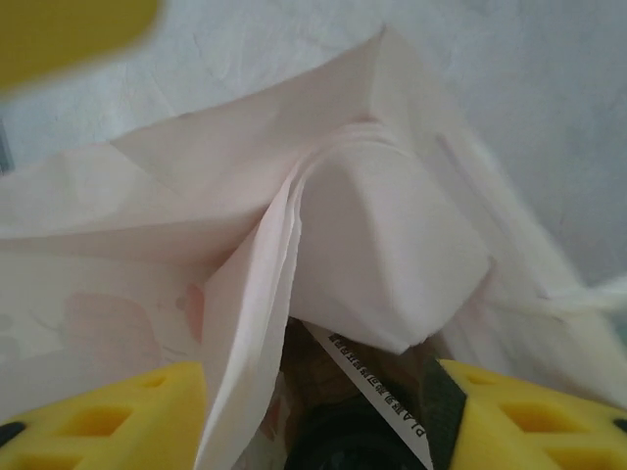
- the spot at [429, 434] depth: 3.5 in
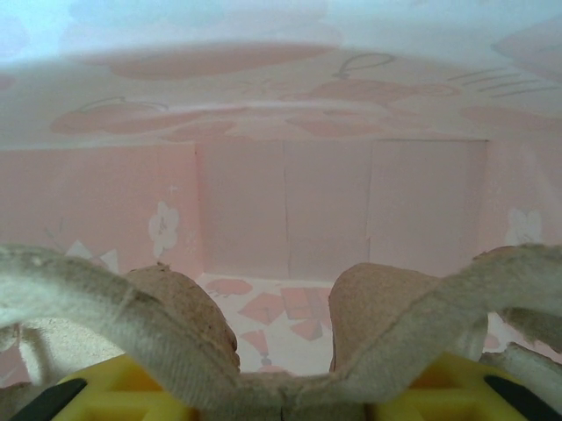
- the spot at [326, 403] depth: 2.2 in
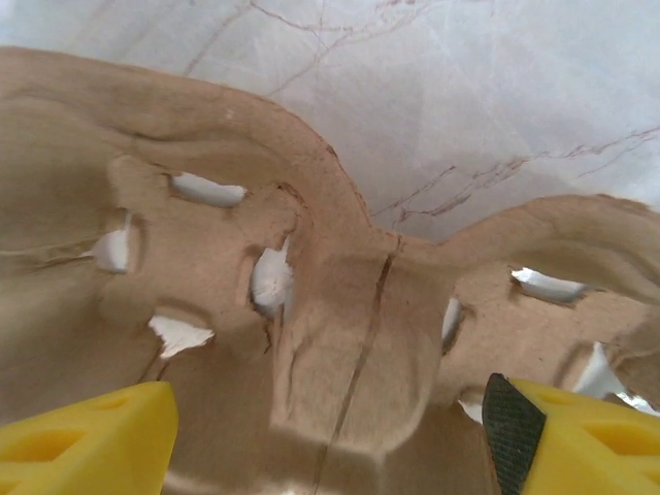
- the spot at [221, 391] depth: 4.8 in
